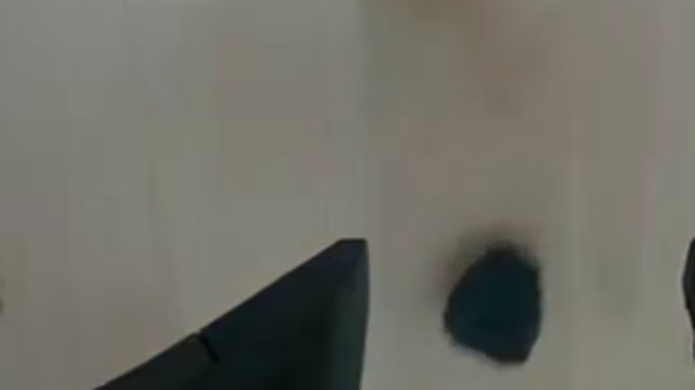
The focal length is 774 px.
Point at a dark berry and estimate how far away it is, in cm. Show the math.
Position in the image: (496, 305)
Edges: (477, 351), (523, 249)
Size in pixels = sqrt((523 - 477)^2 + (351 - 249)^2) = 112 px
Actual size: about 2.7 cm
Distance = focal length * actual size / size in pixels = 774 * 2.7 / 112 = 18.7 cm
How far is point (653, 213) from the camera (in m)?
0.183
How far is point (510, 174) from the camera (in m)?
0.175
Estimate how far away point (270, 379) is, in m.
0.068
